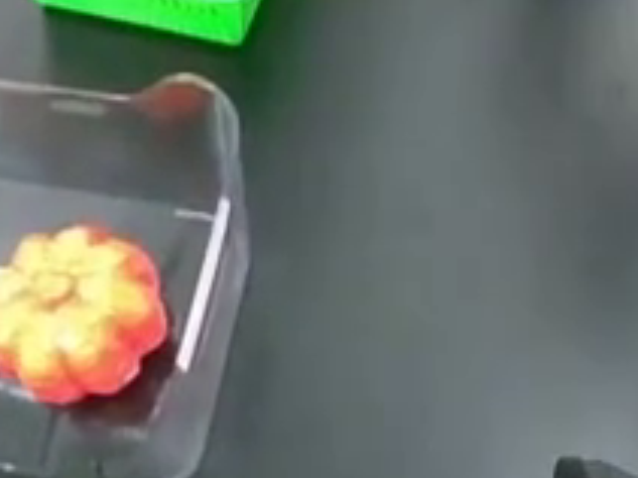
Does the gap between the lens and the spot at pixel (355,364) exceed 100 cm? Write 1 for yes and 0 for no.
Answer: 0
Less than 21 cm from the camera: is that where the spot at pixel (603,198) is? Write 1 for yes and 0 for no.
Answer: 0
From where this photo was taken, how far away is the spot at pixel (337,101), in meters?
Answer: The spot at pixel (337,101) sits about 0.519 m away.
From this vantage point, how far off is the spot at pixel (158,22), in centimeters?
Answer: Maybe 53.7 cm.
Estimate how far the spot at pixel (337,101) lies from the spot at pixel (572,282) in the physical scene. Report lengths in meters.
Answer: It's about 0.152 m.
